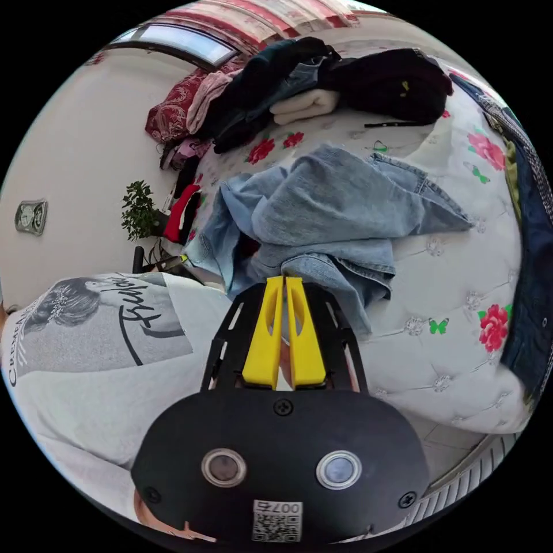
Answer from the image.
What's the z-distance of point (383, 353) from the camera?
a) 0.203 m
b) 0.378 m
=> a
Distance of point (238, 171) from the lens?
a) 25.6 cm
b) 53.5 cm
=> b
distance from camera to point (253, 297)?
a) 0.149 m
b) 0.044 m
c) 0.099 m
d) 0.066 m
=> c
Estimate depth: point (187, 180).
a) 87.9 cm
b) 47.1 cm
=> a
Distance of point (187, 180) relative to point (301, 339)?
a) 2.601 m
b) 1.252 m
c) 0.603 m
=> b
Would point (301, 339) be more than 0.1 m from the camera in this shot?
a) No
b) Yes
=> a
